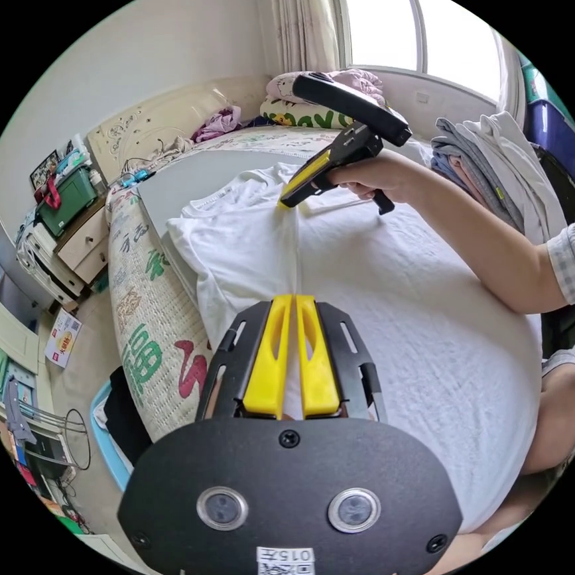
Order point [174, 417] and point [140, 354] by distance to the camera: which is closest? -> That's point [174, 417].
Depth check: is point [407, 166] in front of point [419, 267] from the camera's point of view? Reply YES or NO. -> YES.
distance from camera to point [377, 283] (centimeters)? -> The camera is 19.1 cm from point [377, 283].
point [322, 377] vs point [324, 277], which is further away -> It would be point [324, 277].
